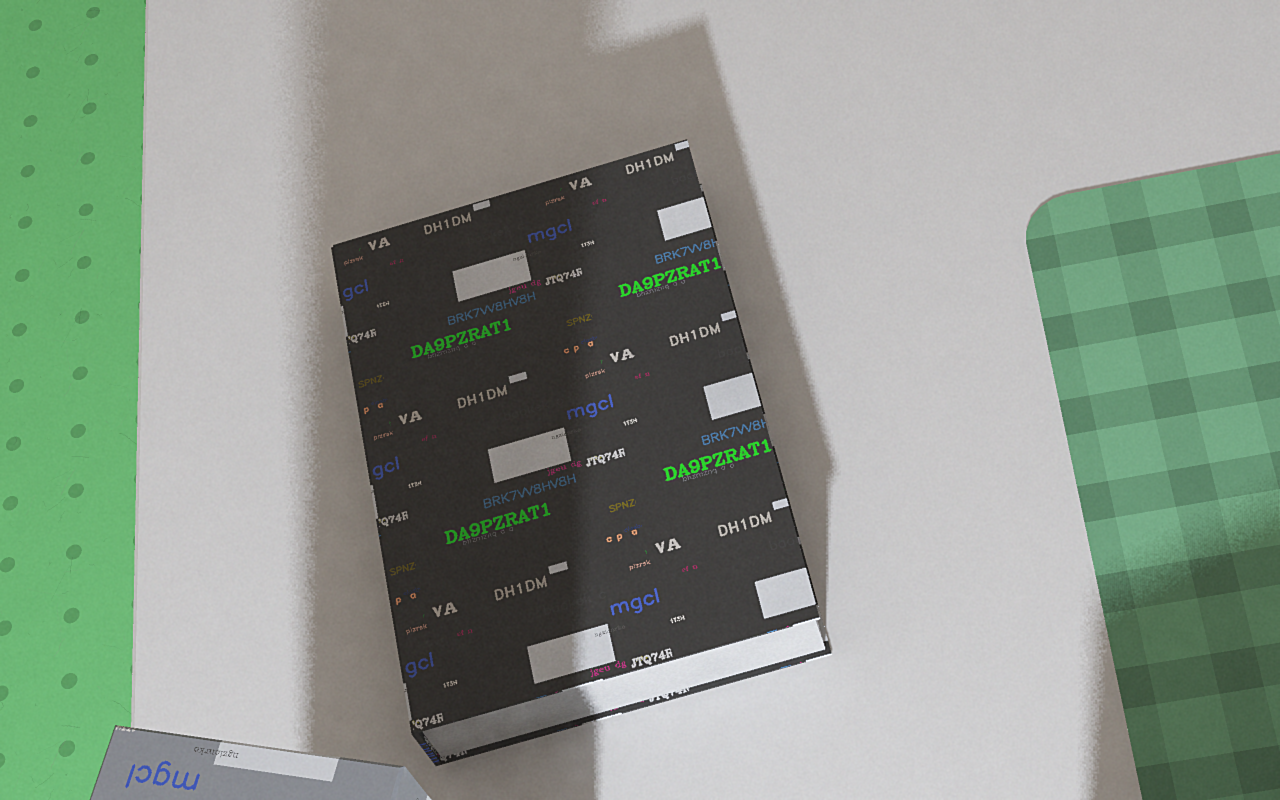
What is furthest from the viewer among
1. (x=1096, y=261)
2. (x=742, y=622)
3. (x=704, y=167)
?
(x=704, y=167)

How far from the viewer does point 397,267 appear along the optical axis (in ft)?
2.62

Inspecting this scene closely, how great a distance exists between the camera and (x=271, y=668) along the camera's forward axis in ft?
2.50

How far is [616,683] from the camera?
0.71m

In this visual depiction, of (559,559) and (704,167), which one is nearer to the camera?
(559,559)

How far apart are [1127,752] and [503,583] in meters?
0.19

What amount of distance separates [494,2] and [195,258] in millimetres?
148

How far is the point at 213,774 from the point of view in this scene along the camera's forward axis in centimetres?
53.0

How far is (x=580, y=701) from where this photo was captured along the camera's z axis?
2.360 feet

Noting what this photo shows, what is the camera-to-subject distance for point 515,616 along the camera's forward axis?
0.72 m

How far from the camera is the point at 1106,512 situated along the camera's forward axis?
72.7 cm

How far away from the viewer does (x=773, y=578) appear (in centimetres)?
71.0

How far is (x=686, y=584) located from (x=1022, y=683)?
0.10m

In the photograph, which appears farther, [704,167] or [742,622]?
[704,167]

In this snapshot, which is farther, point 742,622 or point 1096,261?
point 1096,261

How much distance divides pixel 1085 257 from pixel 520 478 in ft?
0.66

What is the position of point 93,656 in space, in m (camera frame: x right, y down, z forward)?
(-0.385, 0.181, 1.662)

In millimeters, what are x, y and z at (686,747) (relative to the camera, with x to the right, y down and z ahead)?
(14, 106, 718)

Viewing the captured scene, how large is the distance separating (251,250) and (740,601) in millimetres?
249

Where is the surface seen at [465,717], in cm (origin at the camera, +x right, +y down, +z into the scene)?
(-5.2, 9.5, 70.8)

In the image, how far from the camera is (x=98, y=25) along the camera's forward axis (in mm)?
1970

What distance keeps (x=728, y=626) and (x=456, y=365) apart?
0.14 m

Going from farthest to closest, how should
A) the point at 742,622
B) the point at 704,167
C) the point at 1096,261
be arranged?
the point at 704,167 > the point at 1096,261 > the point at 742,622
